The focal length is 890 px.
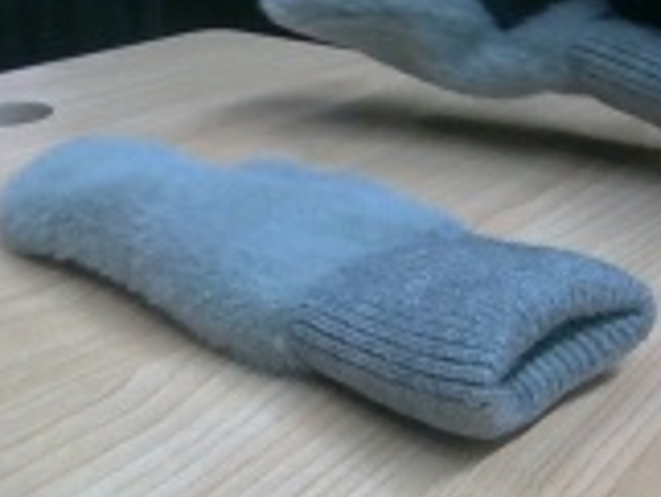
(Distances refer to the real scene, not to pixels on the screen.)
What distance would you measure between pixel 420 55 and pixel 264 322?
0.223 metres

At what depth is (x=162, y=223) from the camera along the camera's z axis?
275 millimetres

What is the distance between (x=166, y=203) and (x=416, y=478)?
0.126m

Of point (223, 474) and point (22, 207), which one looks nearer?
point (223, 474)

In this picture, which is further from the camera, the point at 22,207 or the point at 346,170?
the point at 346,170

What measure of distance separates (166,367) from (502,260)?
97 mm

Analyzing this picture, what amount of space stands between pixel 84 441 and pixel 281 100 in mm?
332

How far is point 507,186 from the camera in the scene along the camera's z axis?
39.2cm

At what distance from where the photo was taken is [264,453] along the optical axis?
0.216m

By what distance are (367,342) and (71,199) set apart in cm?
12.7

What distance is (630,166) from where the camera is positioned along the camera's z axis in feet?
1.388

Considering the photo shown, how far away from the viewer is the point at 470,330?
8.14 inches

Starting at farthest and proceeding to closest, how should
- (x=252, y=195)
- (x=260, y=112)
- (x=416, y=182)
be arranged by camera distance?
(x=260, y=112)
(x=416, y=182)
(x=252, y=195)

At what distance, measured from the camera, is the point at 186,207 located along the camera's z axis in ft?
0.931

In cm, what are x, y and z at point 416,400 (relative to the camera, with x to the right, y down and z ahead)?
(2.0, 3.6, 21.3)

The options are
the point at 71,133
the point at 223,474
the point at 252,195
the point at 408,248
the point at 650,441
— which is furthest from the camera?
the point at 71,133

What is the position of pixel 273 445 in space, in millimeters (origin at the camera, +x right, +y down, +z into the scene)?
(-15, 49, 219)

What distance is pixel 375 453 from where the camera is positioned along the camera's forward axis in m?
0.218

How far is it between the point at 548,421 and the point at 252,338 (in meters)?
0.081

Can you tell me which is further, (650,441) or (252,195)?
(252,195)

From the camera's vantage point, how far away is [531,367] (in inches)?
8.67

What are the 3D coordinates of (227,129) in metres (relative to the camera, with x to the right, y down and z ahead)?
(-0.055, -0.062, 0.466)

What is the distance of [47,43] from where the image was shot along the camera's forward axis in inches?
72.59
